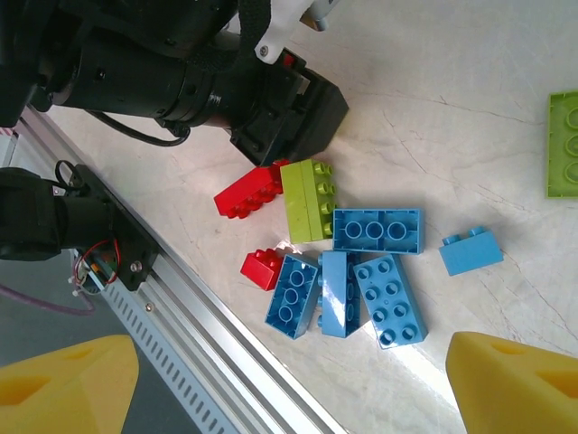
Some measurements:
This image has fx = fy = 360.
left/right shift for the light blue lego located at [470, 253]: 11.3 cm right.
fingertip centering move for the lime green brick located at [563, 119]: 16.6 cm right; 3.2 cm up.
fingertips to the blue brick located at [382, 279] along approach axis: 14.4 cm.
